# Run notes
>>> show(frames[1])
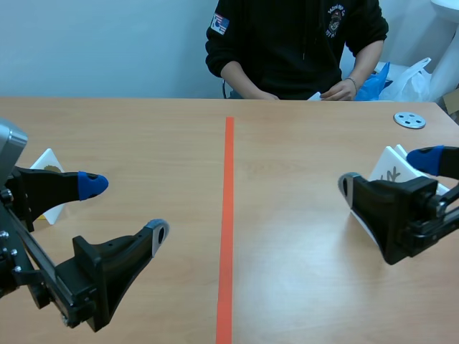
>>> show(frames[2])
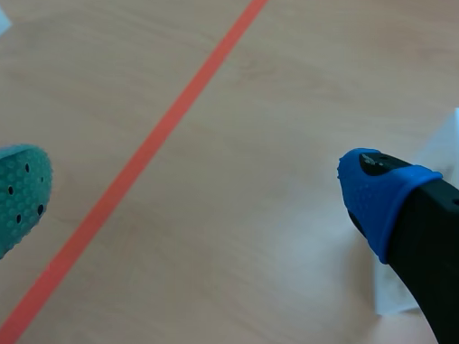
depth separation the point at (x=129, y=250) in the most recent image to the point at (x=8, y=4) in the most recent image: 193 mm
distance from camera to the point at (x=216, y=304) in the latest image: 303 mm
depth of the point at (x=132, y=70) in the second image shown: 436 mm
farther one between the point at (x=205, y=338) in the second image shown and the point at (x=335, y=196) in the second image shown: The point at (x=335, y=196) in the second image shown
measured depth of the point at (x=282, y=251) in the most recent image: 321 mm
